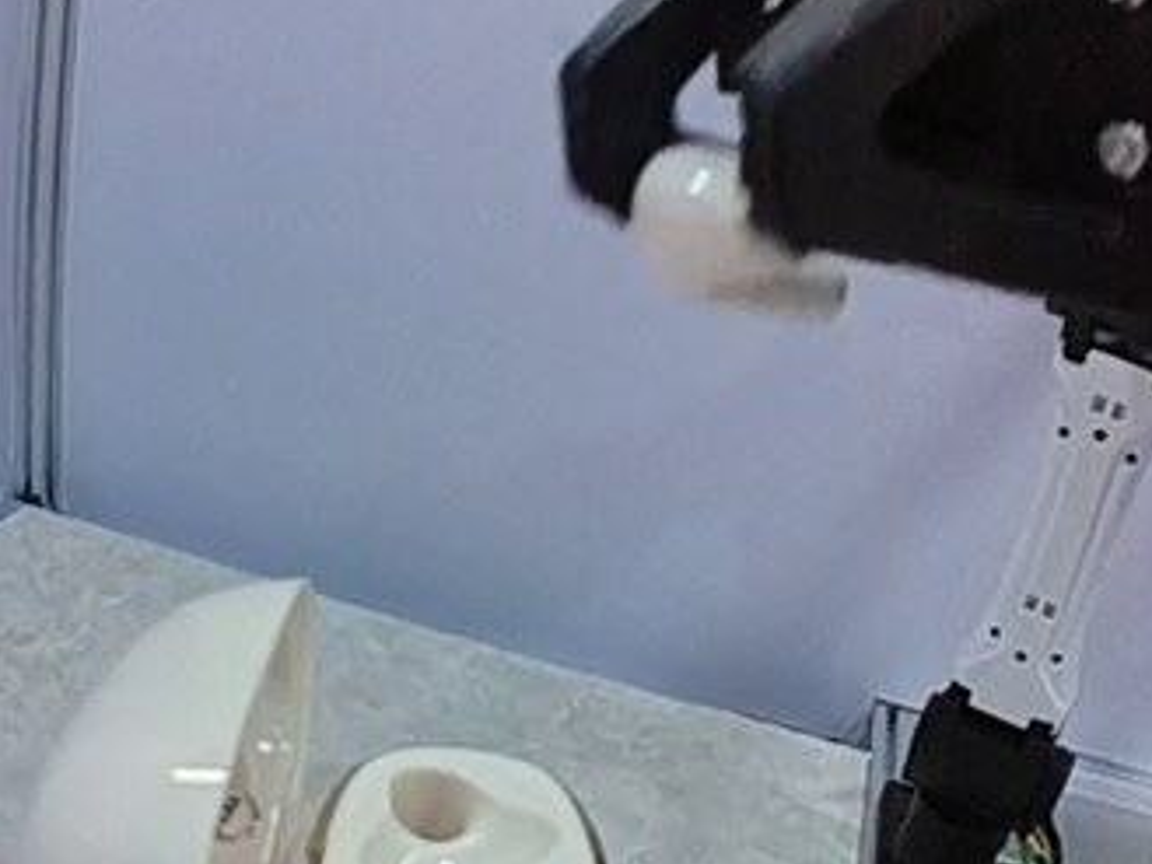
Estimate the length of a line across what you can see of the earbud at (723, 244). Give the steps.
Physical size: about 1.9 cm
Edges: (652, 163), (783, 313)
Apparent size = sqrt((783 - 652)^2 + (313 - 163)^2) = 199 px
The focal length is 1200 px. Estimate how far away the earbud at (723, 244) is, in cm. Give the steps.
Distance = focal length * physical size / apparent size = 1200 * 1.9 / 199 = 11.5 cm
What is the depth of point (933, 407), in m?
0.751
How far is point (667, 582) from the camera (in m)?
0.864
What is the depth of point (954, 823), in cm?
60.0
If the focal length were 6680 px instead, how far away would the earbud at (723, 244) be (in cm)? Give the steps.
Distance = focal length * physical size / apparent size = 6680 * 1.9 / 199 = 63.8 cm
